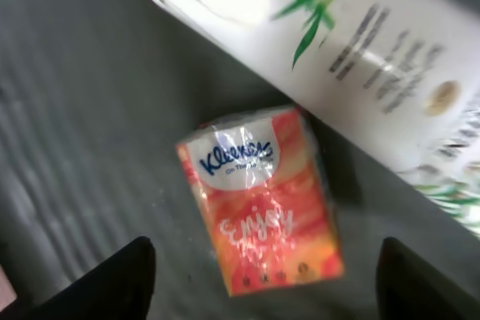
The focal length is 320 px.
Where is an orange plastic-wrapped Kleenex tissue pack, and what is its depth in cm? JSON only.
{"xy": [262, 200], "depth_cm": 12.9}
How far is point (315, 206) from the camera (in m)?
0.127
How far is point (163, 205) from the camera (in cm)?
17.2
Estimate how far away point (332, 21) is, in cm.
9.9
